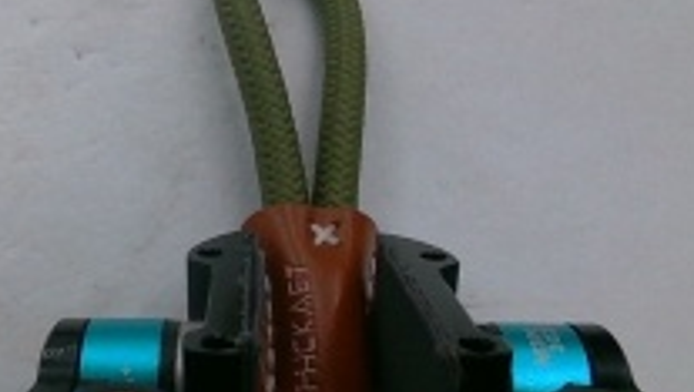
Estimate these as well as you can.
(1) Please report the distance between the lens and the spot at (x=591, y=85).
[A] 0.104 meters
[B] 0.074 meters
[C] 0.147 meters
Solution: C
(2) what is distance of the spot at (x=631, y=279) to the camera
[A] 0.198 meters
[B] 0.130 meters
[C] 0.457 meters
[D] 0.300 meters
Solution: B
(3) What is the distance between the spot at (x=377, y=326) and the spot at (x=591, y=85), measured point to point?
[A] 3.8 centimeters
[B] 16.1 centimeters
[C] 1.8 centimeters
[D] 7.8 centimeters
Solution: D
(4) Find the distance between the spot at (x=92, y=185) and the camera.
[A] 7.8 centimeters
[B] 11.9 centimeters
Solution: B
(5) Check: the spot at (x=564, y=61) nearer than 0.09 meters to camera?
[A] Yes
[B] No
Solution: B
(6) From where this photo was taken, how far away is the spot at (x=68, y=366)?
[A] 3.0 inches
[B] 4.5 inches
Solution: A
